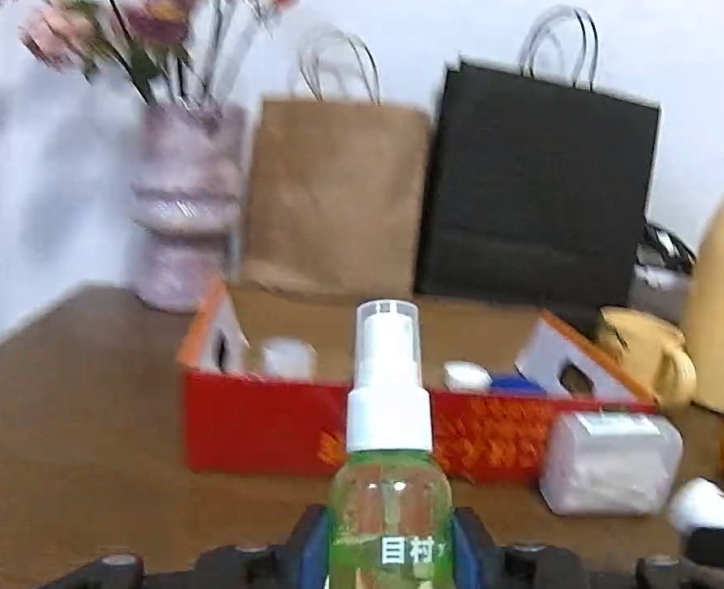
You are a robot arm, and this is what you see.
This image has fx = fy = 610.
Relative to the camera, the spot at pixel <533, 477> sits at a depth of 396 millimetres.
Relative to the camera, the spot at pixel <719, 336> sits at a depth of 583 millimetres.
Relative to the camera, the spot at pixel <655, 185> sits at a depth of 764 millimetres.
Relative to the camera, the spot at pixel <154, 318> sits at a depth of 650 millimetres.
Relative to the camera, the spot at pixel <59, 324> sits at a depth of 596 millimetres.
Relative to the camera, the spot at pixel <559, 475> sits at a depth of 361 millimetres.
